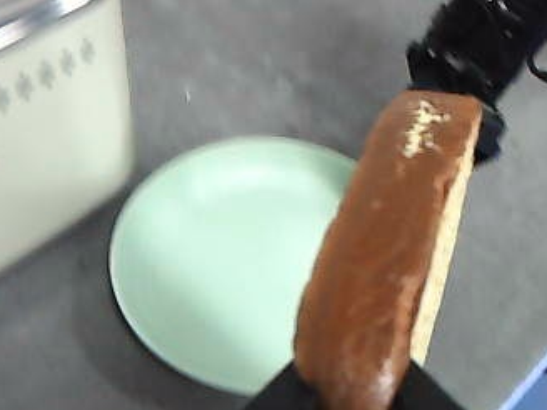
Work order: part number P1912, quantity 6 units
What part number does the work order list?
The work order lists part number P1912.
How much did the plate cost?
Can't tell from the photo.
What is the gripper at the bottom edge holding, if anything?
A piece of bread.
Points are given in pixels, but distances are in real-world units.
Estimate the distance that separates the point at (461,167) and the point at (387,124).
I'd say 16 mm.
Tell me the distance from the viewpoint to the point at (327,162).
About 547 mm from the camera.
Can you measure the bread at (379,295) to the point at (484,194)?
Straight line: 483 mm.
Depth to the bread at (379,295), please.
Roughly 102 mm from the viewpoint.
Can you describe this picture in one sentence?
A piece of bread with a brown crust is held above a grey surface, with a pale green plate beneath it and a cream-coloured object with a row of diamond marks to the left.
